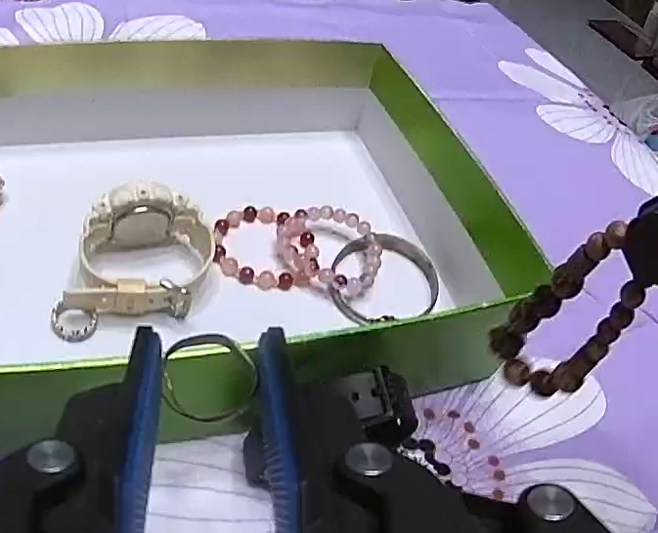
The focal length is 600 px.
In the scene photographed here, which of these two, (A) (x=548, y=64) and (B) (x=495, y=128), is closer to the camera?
(B) (x=495, y=128)

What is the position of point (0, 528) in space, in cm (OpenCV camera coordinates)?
(-3.9, 3.5, 6.2)

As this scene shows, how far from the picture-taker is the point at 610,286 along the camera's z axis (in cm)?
38.2

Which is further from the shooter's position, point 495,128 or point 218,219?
point 495,128

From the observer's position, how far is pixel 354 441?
0.093 metres

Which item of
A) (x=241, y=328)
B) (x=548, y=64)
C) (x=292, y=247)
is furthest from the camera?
(x=548, y=64)

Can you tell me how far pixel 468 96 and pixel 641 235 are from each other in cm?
38.6

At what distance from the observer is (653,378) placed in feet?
1.106

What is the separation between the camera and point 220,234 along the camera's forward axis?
317mm

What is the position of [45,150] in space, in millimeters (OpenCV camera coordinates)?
(-170, -69, 329)

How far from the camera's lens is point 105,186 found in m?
0.324

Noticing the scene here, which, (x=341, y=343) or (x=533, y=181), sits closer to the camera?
(x=341, y=343)

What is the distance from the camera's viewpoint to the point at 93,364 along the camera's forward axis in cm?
17.7

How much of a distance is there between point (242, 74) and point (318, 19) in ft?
0.749

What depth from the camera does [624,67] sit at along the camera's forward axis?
186.9 cm

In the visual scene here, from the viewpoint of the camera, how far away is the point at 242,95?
0.359 metres

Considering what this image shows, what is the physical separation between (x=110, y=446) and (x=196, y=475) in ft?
0.539

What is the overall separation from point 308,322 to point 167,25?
310 mm

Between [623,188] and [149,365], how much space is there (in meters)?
0.474

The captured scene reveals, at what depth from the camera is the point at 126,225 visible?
0.279 meters

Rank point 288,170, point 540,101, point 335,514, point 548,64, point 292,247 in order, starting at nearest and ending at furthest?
point 335,514 < point 292,247 < point 288,170 < point 540,101 < point 548,64

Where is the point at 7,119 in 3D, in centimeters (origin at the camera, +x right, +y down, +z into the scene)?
(-18.7, -8.4, 30.7)

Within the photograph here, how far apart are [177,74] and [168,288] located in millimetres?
140
